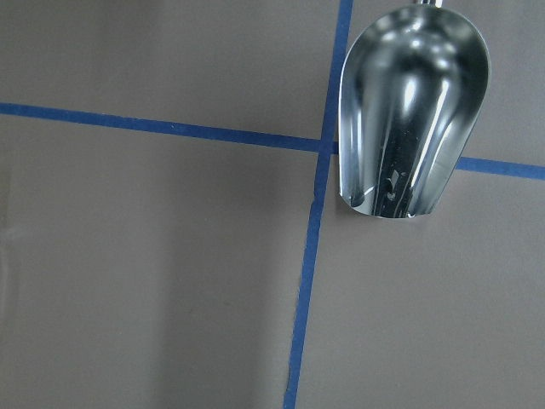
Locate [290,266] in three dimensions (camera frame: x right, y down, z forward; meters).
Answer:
(0.014, 0.052, 0.322)

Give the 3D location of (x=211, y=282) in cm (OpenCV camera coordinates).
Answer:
(-5.2, 6.6, 33.0)

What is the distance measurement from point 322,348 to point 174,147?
0.20 meters

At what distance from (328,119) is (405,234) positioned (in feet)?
0.36

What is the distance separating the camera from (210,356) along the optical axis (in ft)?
1.09

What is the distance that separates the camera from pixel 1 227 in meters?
0.35

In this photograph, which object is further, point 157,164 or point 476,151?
point 157,164

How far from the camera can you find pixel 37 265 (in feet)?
1.14

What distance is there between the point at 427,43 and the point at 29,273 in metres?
0.37

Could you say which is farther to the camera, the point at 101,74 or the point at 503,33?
the point at 101,74

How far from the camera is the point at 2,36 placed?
0.34 metres

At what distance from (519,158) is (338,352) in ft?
0.68

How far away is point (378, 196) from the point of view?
0.974 feet

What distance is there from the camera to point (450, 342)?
311 mm

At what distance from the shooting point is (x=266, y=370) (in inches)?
12.91

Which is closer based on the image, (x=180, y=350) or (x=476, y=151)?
(x=476, y=151)

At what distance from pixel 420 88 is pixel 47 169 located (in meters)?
0.31

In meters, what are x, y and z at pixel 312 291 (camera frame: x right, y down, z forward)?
(0.032, 0.072, 0.321)

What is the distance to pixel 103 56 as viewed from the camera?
1.086 ft

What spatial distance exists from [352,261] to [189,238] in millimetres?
136

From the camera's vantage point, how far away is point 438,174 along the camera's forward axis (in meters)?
0.28
